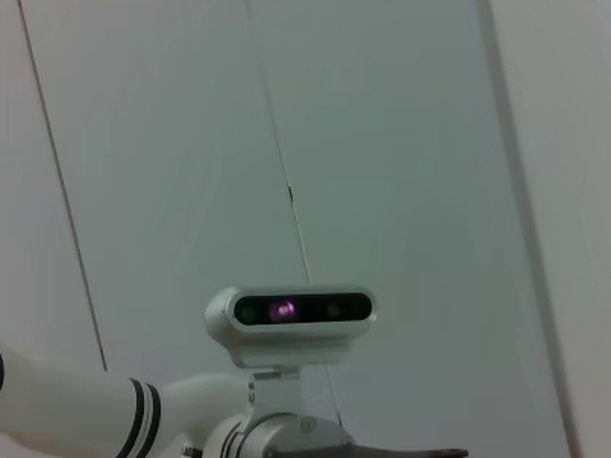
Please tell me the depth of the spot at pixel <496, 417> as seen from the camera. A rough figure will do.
About 156cm.
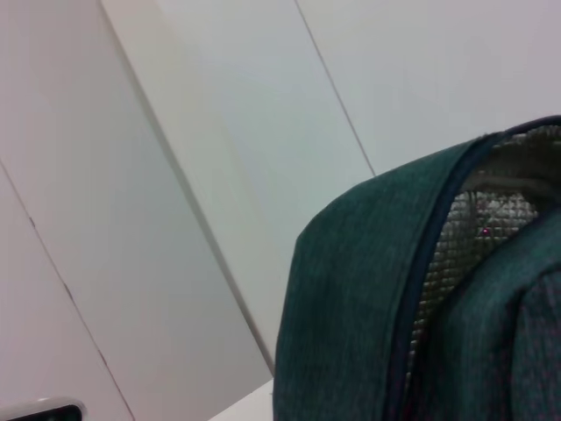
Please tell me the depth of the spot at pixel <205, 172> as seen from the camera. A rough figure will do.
About 128cm.
